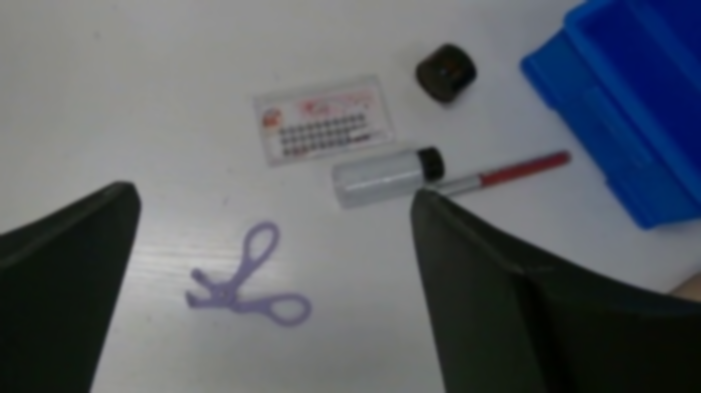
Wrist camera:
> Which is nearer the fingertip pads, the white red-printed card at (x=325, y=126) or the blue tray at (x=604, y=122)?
the white red-printed card
